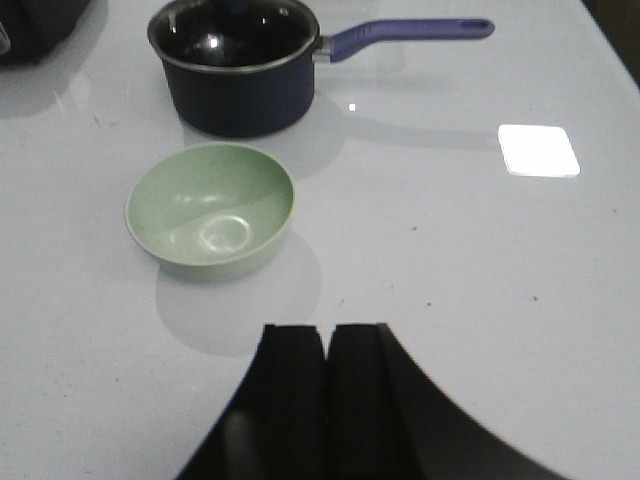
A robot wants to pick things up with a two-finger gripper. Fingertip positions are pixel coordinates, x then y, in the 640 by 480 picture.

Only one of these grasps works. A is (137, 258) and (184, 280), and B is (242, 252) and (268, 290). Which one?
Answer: B

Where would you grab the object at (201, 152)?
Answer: [[248, 246], [278, 286]]

